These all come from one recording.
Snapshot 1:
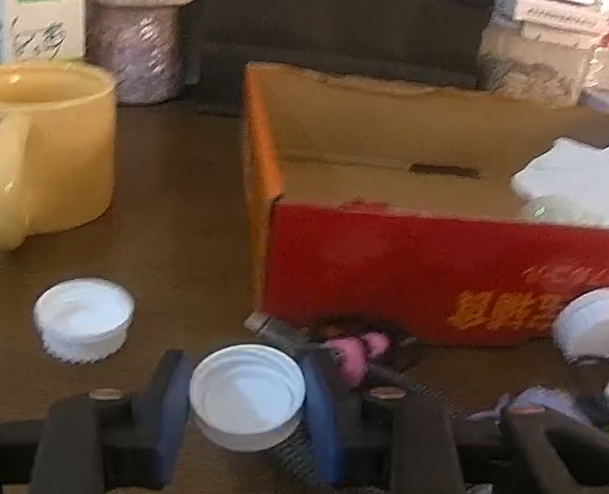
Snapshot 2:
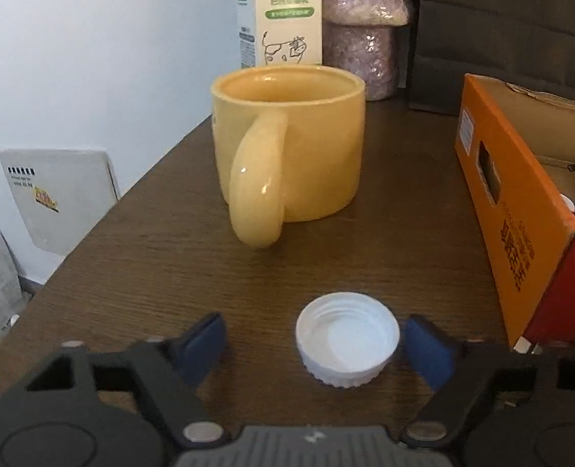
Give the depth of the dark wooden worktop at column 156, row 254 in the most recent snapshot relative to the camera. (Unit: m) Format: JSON {"value_m": 0.217}
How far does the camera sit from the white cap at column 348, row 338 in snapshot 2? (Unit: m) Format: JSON {"value_m": 0.146}
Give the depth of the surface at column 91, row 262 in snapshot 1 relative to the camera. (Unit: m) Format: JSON {"value_m": 0.326}
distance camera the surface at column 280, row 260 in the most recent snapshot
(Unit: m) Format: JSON {"value_m": 0.211}
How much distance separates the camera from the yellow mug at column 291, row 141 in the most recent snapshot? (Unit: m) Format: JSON {"value_m": 0.197}
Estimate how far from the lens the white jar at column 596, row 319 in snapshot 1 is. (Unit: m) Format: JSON {"value_m": 0.280}
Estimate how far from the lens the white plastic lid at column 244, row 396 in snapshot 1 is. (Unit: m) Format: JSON {"value_m": 0.134}
